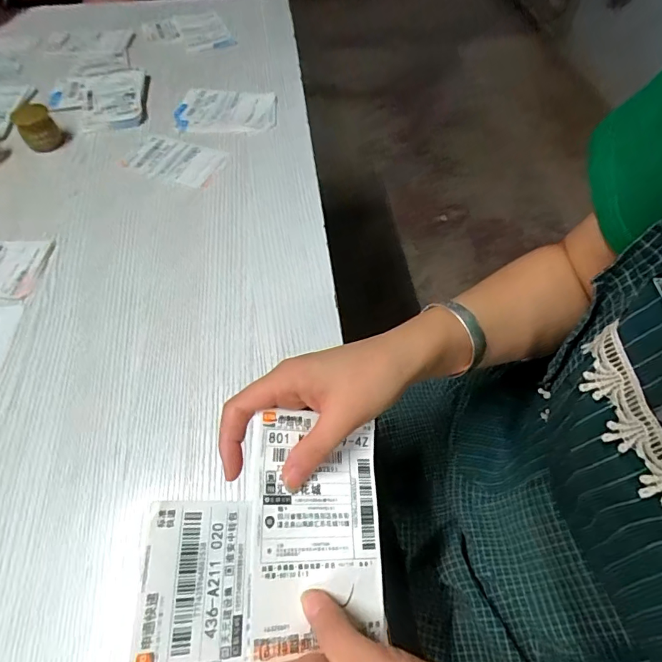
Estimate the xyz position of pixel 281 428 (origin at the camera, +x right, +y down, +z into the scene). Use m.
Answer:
(-0.030, 0.060, 0.276)

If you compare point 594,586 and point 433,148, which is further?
point 433,148

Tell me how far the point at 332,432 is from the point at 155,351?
234 millimetres

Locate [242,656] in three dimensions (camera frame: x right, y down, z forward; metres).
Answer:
(-0.044, 0.161, 0.221)

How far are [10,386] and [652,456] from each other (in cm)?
47.9

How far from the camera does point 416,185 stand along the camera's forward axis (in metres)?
1.549

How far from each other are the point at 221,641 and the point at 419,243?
129.8 centimetres

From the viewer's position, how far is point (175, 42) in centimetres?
73.8

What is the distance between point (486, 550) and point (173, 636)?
0.255m

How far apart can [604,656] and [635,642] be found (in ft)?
0.073

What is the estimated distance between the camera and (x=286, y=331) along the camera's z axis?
438mm

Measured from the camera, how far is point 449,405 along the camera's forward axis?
1.458 feet

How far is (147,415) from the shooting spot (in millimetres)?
384

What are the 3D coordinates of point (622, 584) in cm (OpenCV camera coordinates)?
(18.7, 16.2, 28.6)

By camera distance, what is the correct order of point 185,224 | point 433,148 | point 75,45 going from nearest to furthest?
1. point 185,224
2. point 75,45
3. point 433,148

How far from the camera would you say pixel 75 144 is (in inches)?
23.36

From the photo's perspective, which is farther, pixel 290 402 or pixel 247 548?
pixel 290 402

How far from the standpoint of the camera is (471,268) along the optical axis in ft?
4.416

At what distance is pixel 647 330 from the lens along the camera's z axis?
22.8cm

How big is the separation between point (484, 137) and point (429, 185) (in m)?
0.367

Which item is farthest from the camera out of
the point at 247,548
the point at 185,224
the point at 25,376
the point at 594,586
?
the point at 185,224

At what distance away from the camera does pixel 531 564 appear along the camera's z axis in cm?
34.1

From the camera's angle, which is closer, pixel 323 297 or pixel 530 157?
pixel 323 297
